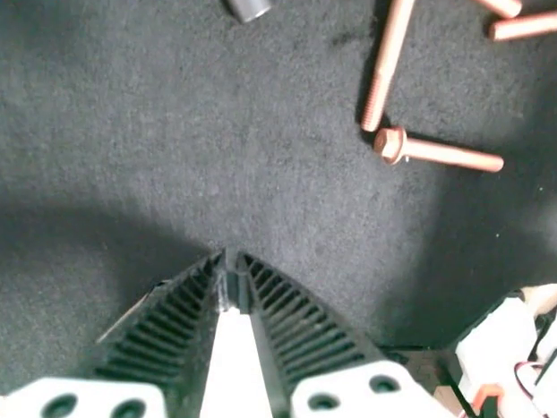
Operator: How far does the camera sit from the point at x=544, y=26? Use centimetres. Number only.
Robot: 19.3
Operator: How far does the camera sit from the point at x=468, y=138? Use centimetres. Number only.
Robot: 21.7
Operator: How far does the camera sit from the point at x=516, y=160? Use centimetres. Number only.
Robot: 22.3
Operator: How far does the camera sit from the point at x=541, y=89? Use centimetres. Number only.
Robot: 20.9
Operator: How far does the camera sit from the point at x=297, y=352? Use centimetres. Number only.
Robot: 8.7
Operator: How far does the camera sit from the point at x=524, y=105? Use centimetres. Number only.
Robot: 21.1
